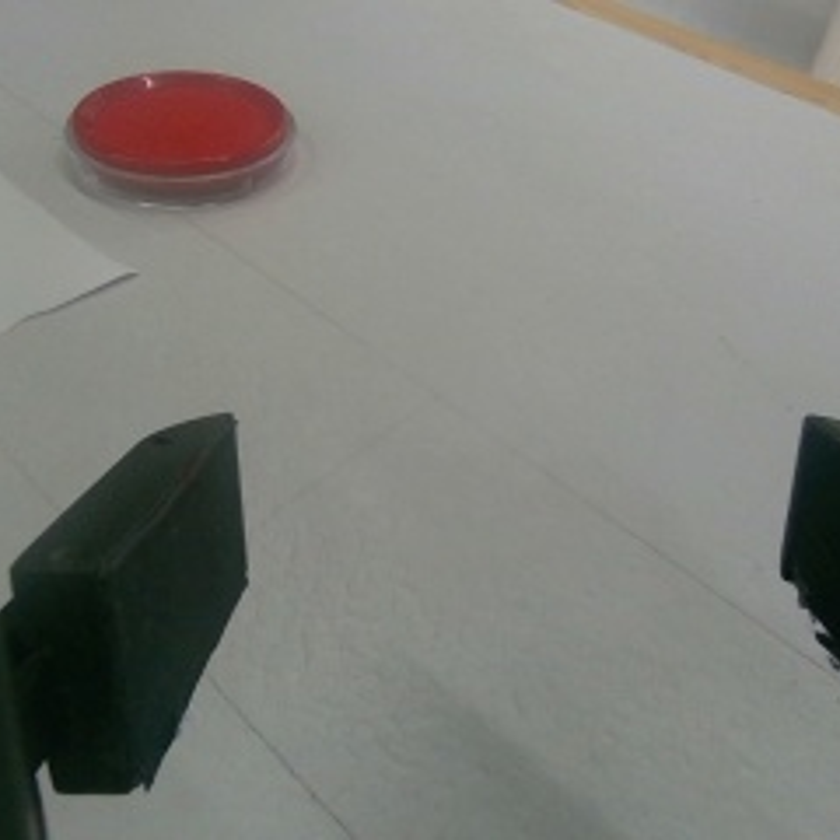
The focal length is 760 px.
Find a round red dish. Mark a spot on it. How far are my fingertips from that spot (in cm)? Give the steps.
Where the fingertips would meet: pixel (506, 477), depth ≈ 11.2 cm
Round red dish: pixel (176, 131), depth ≈ 26.9 cm
Ahead = object depth − fingertip depth = 26.9 − 11.2 = 15.7 cm
Right of the fingertips ≈ -10.4 cm
Down from the fingertips ≈ -11.1 cm
Straight-line distance = √(ahead² + right² + down²) = √(15.7² + (-10.4)² + (-11.1)²) = 21.9 cm
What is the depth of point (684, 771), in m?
0.144
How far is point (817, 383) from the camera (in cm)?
22.8
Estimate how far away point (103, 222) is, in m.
0.247
